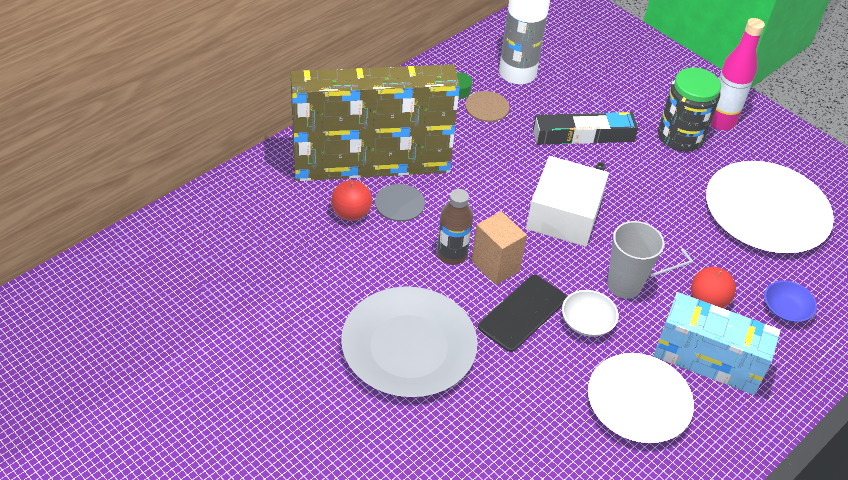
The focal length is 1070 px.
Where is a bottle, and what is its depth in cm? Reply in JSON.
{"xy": [455, 229], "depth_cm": 173.2}
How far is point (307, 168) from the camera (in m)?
1.88
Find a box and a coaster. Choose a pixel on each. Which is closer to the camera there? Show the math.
Box: at (717, 343), depth ≈ 161.5 cm
Coaster: at (399, 202), depth ≈ 188.0 cm
Comparison: 161.5 < 188.0
Answer: box
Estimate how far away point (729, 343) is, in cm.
160.9
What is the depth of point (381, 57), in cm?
207.4
